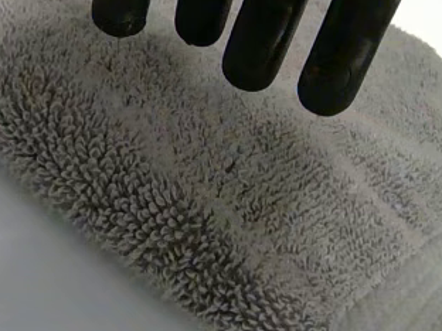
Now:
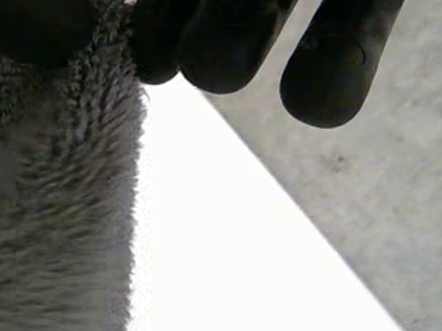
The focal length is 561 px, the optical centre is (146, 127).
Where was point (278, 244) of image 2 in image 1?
out of view
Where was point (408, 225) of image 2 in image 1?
out of view
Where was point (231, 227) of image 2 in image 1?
out of view
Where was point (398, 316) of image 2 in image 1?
out of view
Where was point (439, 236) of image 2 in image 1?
out of view
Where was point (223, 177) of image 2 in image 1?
out of view
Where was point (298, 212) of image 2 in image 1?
out of view
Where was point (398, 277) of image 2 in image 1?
out of view
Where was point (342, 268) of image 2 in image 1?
out of view
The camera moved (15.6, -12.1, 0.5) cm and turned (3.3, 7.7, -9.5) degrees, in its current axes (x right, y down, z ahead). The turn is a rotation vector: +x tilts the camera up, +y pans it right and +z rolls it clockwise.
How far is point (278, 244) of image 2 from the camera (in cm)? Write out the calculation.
Match in image 1: out of view, so can't triangulate
Estimated depth ≈ 59.6 cm
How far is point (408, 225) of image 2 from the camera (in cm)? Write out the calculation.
Match in image 1: out of view, so can't triangulate
Estimated depth ≈ 60.8 cm
